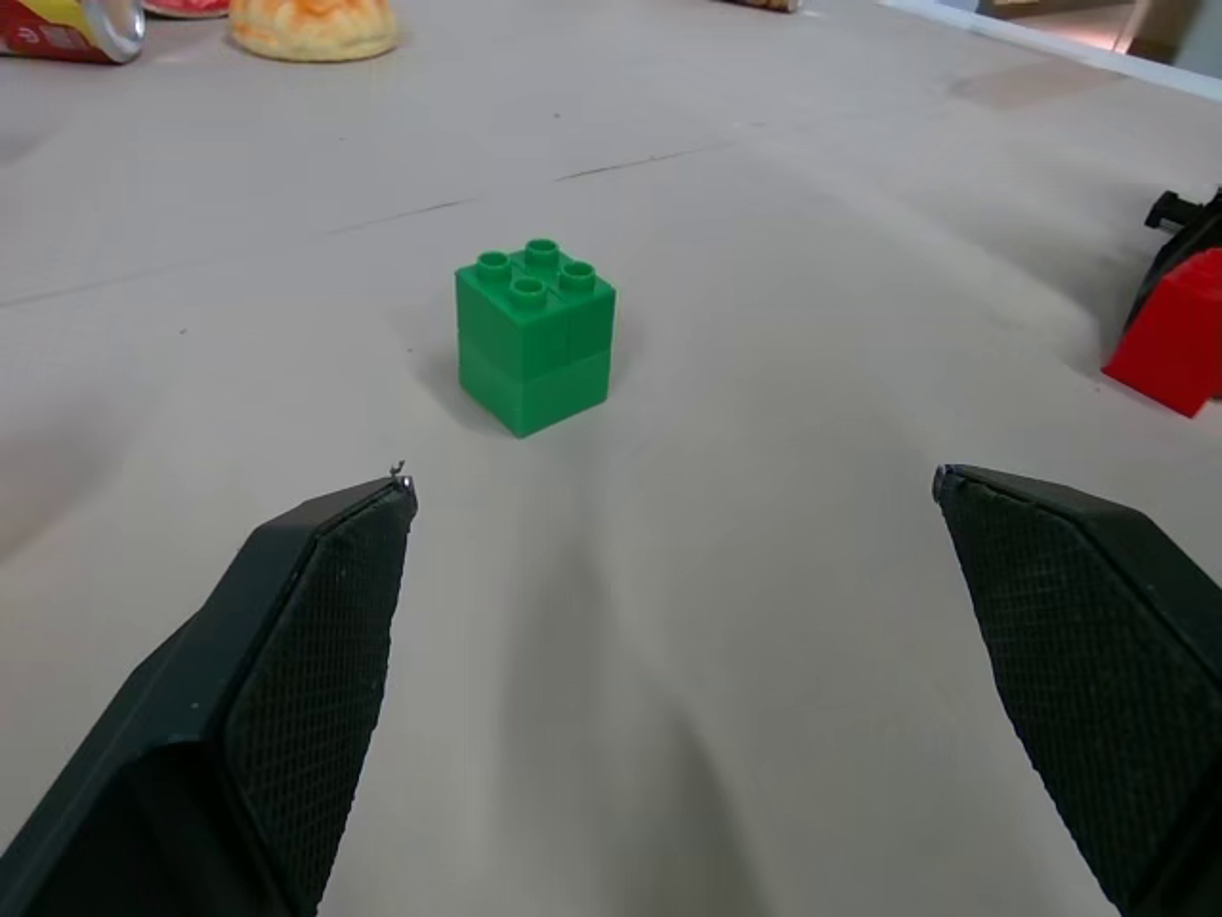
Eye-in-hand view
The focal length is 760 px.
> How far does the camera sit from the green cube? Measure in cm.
approx. 18.6 cm
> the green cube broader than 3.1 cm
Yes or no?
yes
